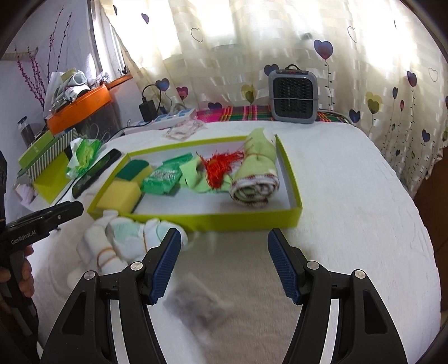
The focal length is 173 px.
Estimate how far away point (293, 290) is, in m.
0.066
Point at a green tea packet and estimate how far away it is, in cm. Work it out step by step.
Location: (165, 179)
Opposite edges: (149, 193), (191, 153)
Span in pixels = sqrt((191 - 149)^2 + (193 - 153)^2) = 58 px
Actual span ≈ 8.4 cm
Depth = focal length * actual span / span in pixels = 173 * 8.4 / 58 = 25.1 cm
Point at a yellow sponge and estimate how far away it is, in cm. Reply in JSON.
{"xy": [120, 194], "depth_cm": 20.9}
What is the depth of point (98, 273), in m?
0.126
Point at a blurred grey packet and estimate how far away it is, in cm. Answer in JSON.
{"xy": [198, 305], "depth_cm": 12.9}
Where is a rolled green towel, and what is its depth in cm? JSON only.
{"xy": [256, 179], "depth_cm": 17.1}
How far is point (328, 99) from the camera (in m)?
0.433
